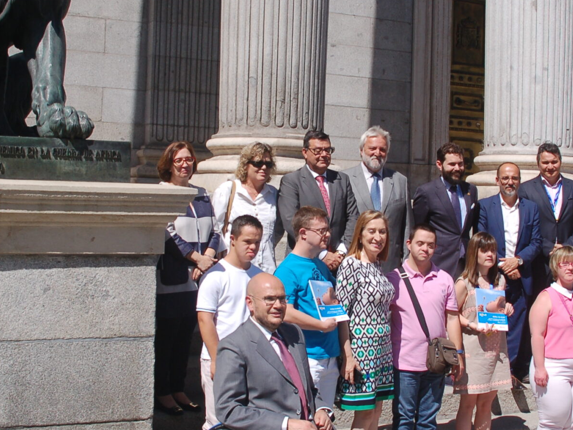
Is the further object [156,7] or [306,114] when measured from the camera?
[156,7]

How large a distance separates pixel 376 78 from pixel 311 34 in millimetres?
5505

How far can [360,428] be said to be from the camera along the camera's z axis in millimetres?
5505

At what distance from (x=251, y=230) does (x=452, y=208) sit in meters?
2.21

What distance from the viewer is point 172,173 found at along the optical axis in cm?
627

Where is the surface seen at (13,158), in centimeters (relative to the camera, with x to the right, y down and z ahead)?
(-147, -31, 499)

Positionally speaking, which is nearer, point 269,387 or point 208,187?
point 269,387

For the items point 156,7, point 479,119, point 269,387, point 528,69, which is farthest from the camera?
point 479,119

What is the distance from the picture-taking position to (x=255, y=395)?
4548 millimetres

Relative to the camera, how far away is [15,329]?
4856 millimetres

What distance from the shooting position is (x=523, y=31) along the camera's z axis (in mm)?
9905

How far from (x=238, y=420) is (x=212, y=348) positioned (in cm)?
85

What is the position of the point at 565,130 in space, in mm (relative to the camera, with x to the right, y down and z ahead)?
(3126, -944, 10067)

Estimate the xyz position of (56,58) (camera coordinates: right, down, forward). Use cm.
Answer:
(-131, -89, 523)

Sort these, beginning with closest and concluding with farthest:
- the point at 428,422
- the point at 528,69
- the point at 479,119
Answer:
1. the point at 428,422
2. the point at 528,69
3. the point at 479,119

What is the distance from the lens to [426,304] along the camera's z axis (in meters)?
5.83

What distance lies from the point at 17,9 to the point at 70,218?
4.04ft

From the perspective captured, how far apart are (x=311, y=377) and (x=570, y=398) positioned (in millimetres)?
1932

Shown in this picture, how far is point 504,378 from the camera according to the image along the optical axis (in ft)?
20.1

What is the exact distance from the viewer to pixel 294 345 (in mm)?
4792

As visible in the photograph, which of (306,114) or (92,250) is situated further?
(306,114)

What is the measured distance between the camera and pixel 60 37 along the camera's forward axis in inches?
208

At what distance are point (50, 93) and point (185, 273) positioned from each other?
1.63 meters
